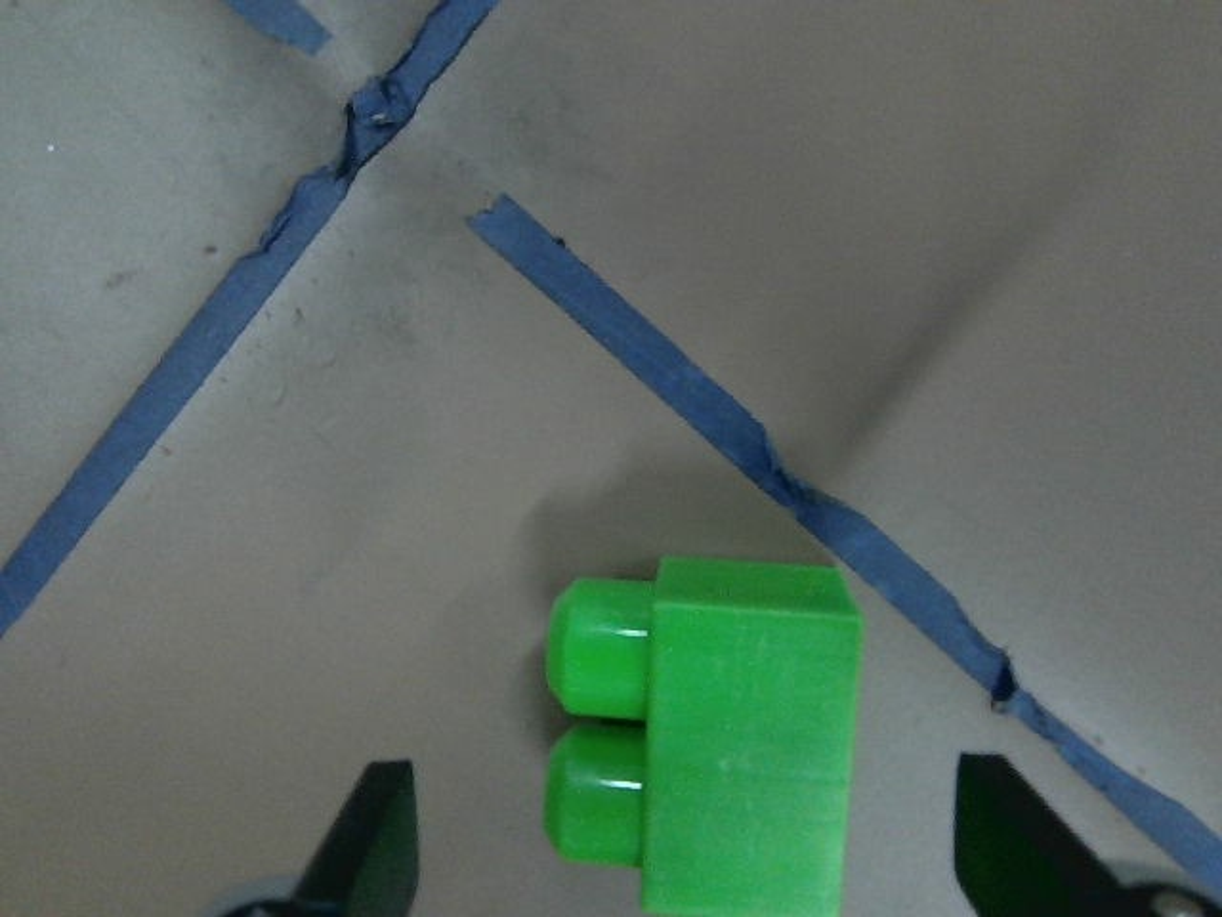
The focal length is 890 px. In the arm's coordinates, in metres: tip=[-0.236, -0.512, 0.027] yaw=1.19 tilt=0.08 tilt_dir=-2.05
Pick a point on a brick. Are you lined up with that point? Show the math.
Brick: pixel (726, 757)
Going straight down, the gripper lands at: (680, 771)
Offset right in the picture ≈ 0.008 m
Offset up in the picture ≈ 0.003 m
Picture right, in the arm's axes = (cos(yaw), sin(yaw)) = (cos(1.19), sin(1.19)) = (0.372, 0.928)
Picture up, in the arm's axes = (-sin(yaw), cos(yaw)) = (-0.928, 0.372)
Move = offset right · picture right + offset up · picture up = 0.008 · (0.372, 0.928) + 0.003 · (-0.928, 0.372) = (0.000, 0.009) m
Target = tip + move = (-0.236, -0.512) + (0.000, 0.009) = (-0.236, -0.503) m
Distance to move = √(0.000² + 0.009²) = 0.009 m
Lined up (within 0.02 m)? 0.009 < 0.02, so yes
